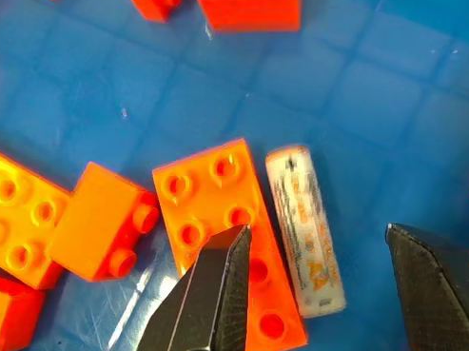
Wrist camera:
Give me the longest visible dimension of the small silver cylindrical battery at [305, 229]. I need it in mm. I'd put the small silver cylindrical battery at [305, 229] at 51 mm.
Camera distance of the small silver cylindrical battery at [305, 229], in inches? I'd estimate 4.4 in.
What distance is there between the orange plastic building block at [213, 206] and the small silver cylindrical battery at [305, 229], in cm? approx 2.9 cm
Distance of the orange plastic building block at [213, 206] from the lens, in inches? Around 4.6 in.
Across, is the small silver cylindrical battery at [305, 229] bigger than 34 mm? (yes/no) no
